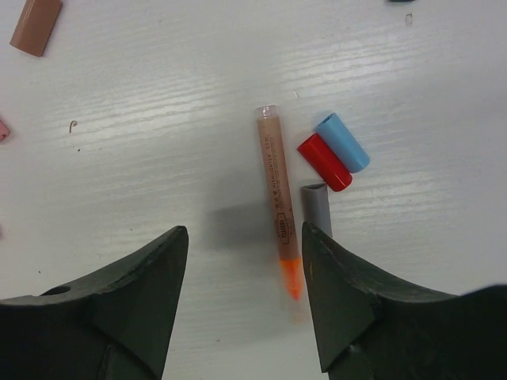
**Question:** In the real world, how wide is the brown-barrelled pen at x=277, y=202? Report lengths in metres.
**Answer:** 0.011m

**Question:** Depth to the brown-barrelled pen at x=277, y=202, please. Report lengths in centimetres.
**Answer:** 16.6cm

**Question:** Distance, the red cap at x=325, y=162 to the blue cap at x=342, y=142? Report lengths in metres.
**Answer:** 0.013m

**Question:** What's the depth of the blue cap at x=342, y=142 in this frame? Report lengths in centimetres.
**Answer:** 15.2cm

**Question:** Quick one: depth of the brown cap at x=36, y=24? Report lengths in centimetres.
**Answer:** 14.7cm

